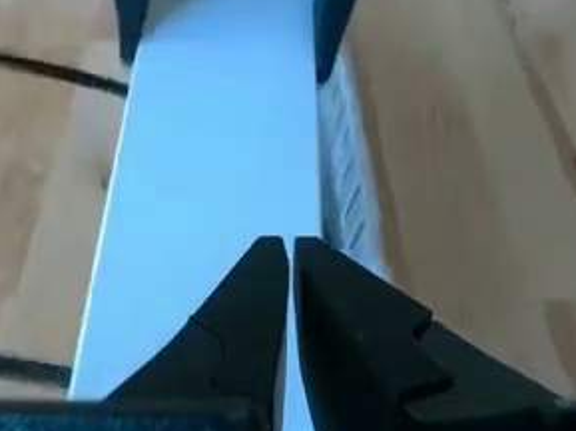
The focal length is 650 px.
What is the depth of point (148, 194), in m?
0.14
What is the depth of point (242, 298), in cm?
7.8
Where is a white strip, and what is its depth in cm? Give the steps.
Location: (216, 176)
Edges: (129, 96), (317, 133)
Apparent size = √((317 − 129)² + (133 − 96)²) = 192 px
Actual size ≈ 4.8 cm
Distance = focal length × actual size ÷ apparent size = 650 × 4.8 ÷ 192 = 16.2 cm
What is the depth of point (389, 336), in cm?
6.9
